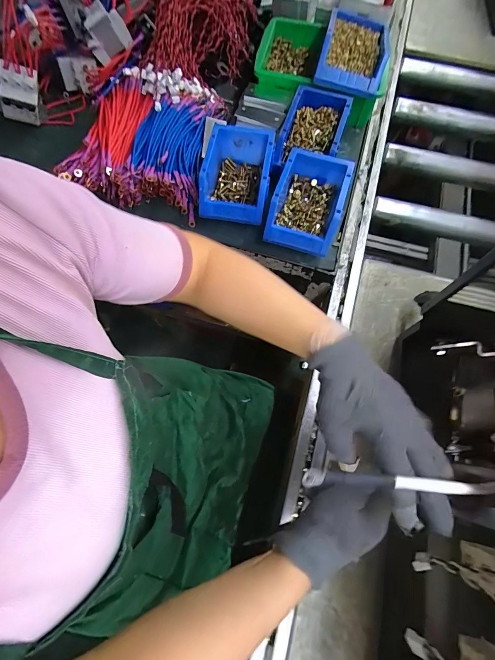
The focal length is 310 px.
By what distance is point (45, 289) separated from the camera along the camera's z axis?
7.87 inches

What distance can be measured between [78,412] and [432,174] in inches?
31.31

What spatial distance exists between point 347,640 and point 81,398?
0.420m

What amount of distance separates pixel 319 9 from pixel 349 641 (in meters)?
1.025

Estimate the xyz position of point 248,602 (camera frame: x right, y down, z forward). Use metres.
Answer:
(0.001, 0.226, 0.256)

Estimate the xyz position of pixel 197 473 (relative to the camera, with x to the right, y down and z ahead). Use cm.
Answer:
(-7.7, 21.9, 47.0)

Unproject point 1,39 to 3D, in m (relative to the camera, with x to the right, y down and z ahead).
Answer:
(-0.407, -0.479, 0.509)

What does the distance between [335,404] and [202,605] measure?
20.7cm

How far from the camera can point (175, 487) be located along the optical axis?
45.2 centimetres

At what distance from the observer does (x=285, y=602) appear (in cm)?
25.8

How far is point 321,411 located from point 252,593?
162 millimetres

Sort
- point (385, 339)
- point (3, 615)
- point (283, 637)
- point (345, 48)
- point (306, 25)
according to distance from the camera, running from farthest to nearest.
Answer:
point (306, 25)
point (345, 48)
point (385, 339)
point (283, 637)
point (3, 615)

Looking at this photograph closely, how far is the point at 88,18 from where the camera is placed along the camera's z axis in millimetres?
548

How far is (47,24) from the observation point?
0.536 metres

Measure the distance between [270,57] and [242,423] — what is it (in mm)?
729

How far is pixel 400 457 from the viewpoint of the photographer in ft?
0.815

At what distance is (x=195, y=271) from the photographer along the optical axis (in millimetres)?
334

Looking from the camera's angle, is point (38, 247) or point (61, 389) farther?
point (61, 389)

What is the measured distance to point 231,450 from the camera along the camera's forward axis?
0.530 metres

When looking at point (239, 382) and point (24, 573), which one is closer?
point (24, 573)

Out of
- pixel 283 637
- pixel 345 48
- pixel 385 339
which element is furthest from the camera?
pixel 345 48

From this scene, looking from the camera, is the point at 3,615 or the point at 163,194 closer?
the point at 3,615

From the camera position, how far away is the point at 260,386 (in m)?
0.613
